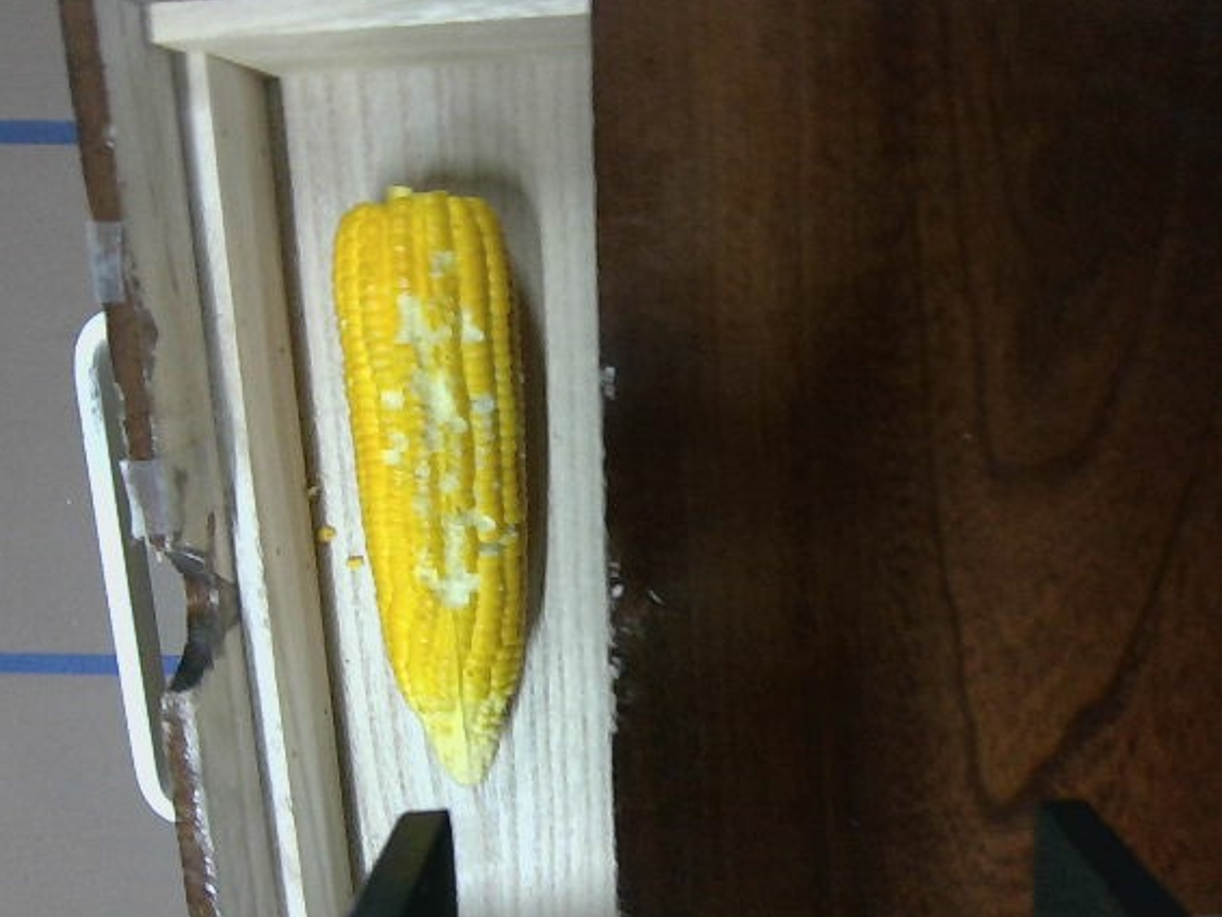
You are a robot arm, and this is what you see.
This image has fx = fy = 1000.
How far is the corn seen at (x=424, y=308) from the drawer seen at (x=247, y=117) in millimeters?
88 millimetres
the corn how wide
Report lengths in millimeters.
47 millimetres
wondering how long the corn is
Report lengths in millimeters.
179 millimetres
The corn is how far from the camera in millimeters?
271 millimetres
